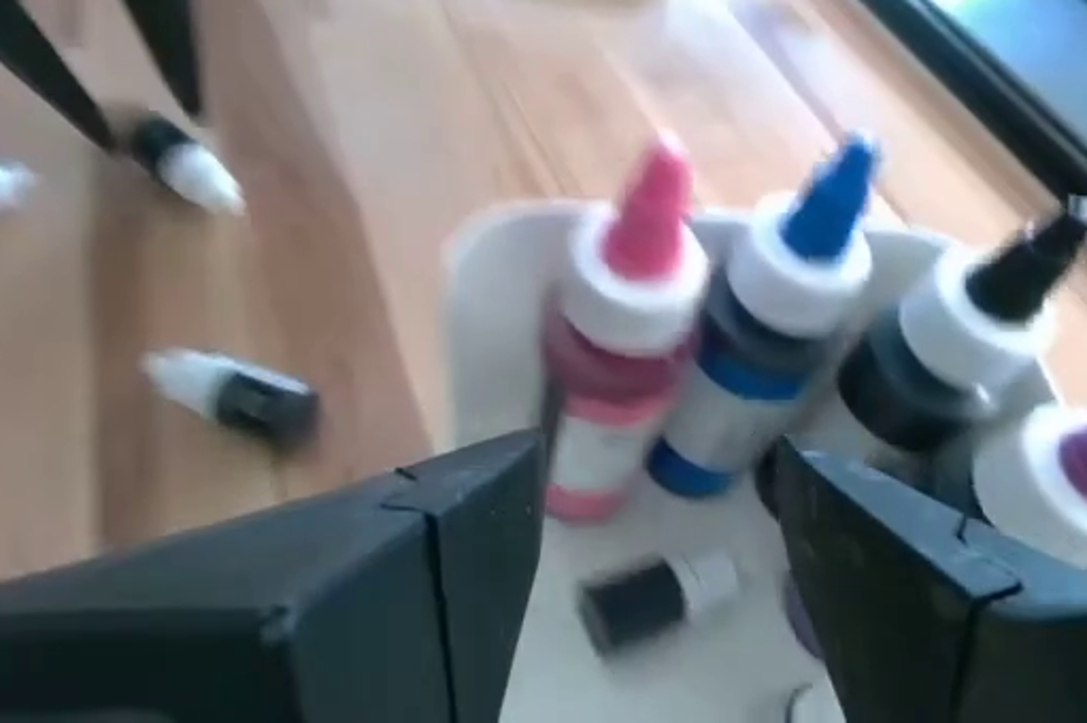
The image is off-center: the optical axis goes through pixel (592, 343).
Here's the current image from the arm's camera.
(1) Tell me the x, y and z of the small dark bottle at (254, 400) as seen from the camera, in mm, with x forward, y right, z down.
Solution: [189, -96, 16]
